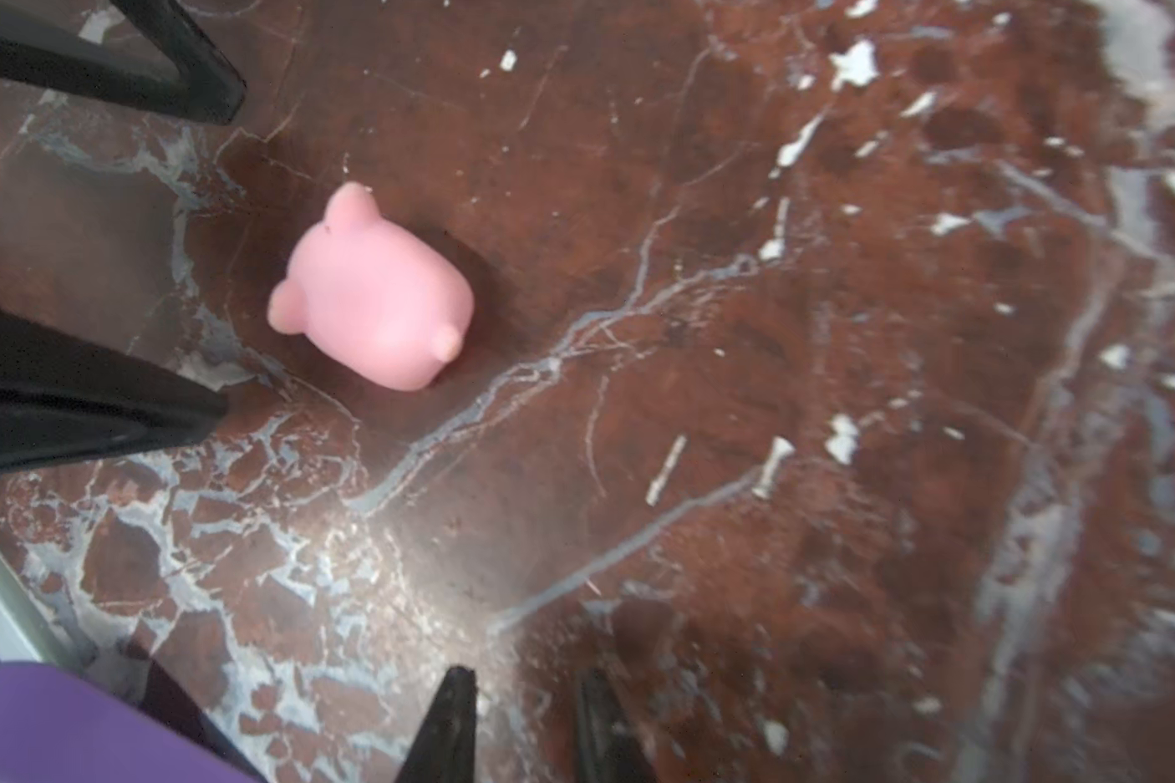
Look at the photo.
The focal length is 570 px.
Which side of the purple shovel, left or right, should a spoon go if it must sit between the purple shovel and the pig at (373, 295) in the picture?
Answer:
Right.
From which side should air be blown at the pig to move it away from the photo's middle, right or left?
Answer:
Right.
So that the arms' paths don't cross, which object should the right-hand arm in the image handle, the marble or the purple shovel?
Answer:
The marble.
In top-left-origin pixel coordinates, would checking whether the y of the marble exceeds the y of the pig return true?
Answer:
No.
